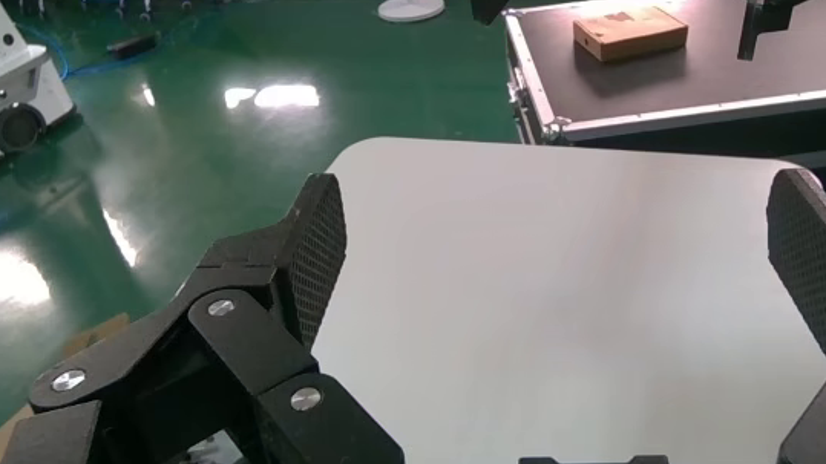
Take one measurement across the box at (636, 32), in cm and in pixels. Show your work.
Physical size ~ 26.6 cm
Edge pixels: (579, 42), (686, 25)
Size in pixels = sqrt((686 - 579)**2 + (42 - 25)**2) = 108 px
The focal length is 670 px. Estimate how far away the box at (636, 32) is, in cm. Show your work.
Depth = focal length * physical size / size in pixels = 670 * 26.6 / 108 = 165.0 cm
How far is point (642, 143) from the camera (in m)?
1.39
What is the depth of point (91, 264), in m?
1.92
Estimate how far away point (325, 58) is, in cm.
307.9
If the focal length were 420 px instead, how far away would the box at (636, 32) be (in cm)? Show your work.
Depth = focal length * physical size / size in pixels = 420 * 26.6 / 108 = 103.4 cm
